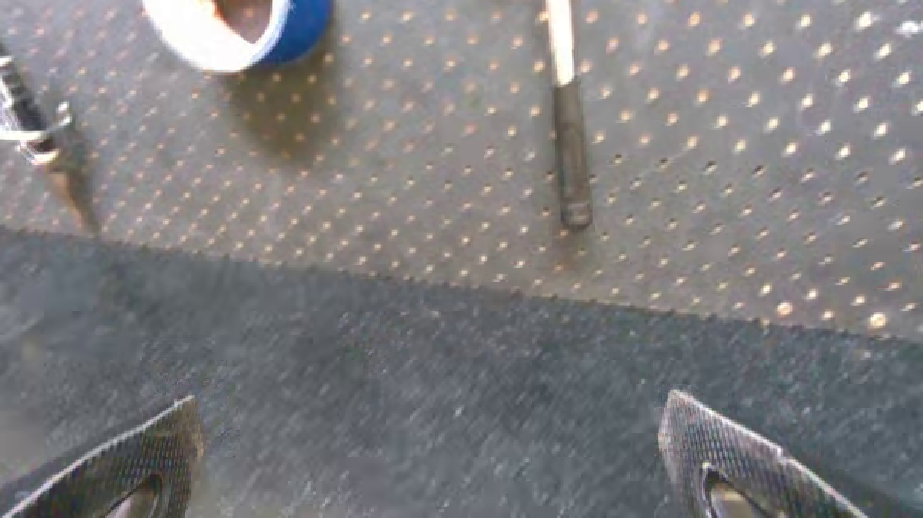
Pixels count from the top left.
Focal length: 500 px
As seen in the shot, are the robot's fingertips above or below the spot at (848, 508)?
In the shot, the robot's fingertips are above the spot at (848, 508).
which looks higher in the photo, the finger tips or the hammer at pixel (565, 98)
The hammer at pixel (565, 98) is higher in the photo.
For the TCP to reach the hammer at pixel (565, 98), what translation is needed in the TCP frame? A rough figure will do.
Travel 3in to the right, 1in up and 9in forward.
